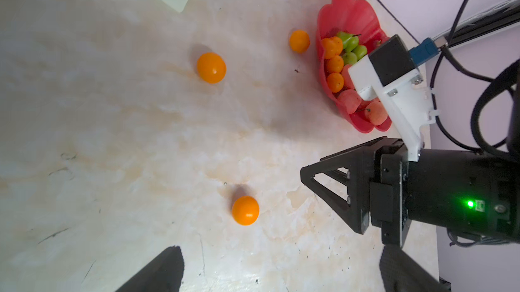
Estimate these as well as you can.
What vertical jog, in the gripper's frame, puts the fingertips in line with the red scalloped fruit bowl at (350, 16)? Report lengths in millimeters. up: 106
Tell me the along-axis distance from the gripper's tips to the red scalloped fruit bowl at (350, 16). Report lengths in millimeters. 410
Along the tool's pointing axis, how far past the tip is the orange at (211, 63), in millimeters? 186
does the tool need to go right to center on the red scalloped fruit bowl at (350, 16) Yes.
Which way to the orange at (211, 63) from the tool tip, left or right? left
